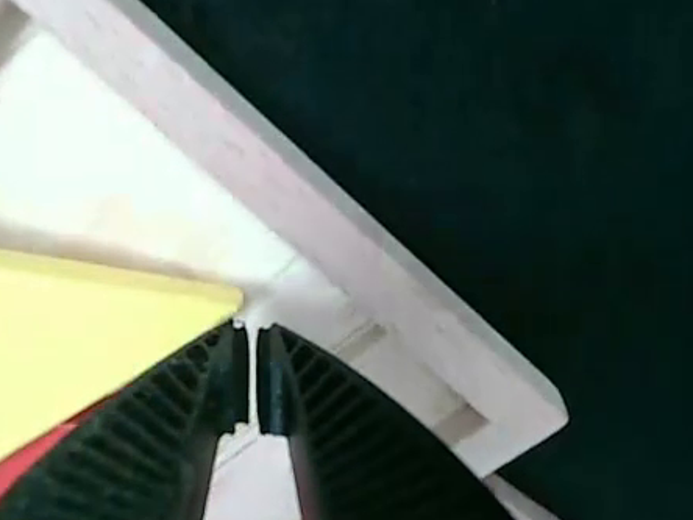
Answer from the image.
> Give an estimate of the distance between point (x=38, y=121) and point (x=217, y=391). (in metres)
The distance separating point (x=38, y=121) and point (x=217, y=391) is roughly 0.050 meters.
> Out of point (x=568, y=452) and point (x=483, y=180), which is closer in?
Of point (x=568, y=452) and point (x=483, y=180), nearest the camera position is point (x=483, y=180).
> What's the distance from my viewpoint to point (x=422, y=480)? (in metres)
The camera's distance to point (x=422, y=480) comes out to 0.092 meters.
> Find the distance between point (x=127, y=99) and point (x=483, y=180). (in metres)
The 3D distance between point (x=127, y=99) and point (x=483, y=180) comes to 0.056 meters.
